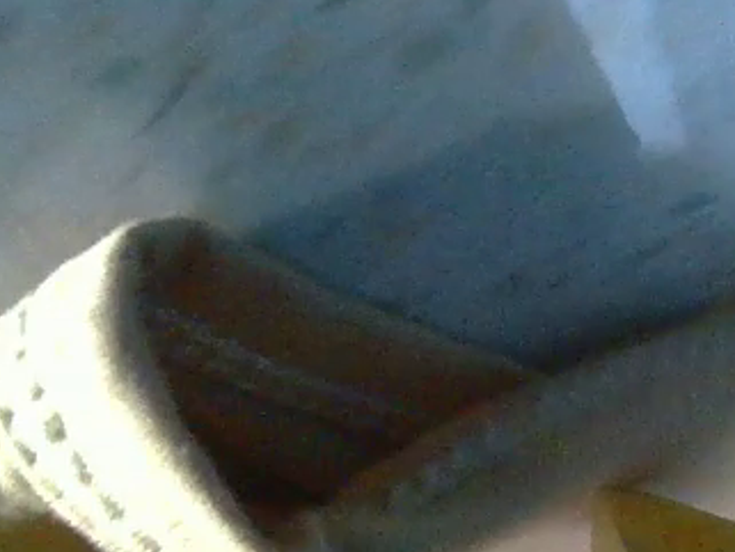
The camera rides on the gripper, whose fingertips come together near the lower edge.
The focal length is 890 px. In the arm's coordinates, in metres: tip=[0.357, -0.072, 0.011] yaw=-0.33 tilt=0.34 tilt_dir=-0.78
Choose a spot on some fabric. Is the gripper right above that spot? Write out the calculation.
Fabric: pixel (232, 427)
Spot straight below the gripper: (470, 534)
Gap right in the picture ≈ -0.021 m
Gap up in the picture ≈ 0.024 m
Picture right, in the arm's axes = (cos(yaw), sin(yaw)) = (cos(-0.33), sin(-0.33)) = (0.946, -0.324)
Picture up, in the arm's axes = (-sin(yaw), cos(yaw)) = (0.324, 0.946)
Move = gap right × picture right + gap up × picture up = -0.021 × (0.946, -0.324) + 0.024 × (0.324, 0.946) = (-0.012, 0.030) m
Target = tip + move = (0.357, -0.072) + (-0.012, 0.030) = (0.345, -0.042) m
Distance to move = √((-0.012)² + 0.030²) = 0.032 m
Lined up (within 0.02 m)? 0.032 ≥ 0.02, so no
